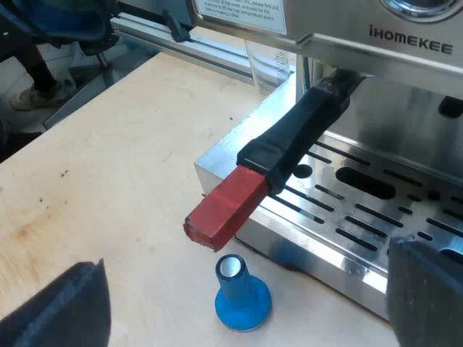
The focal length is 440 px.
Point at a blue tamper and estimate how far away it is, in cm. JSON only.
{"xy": [241, 295], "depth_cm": 36.0}
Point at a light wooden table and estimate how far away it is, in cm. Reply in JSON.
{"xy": [108, 173], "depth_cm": 55.4}
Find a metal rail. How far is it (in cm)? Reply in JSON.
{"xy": [210, 45], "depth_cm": 66.2}
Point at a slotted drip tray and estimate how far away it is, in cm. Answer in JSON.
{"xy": [347, 217], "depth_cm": 37.8}
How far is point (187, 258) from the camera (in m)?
0.45
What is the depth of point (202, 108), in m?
0.61
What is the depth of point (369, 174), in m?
0.40
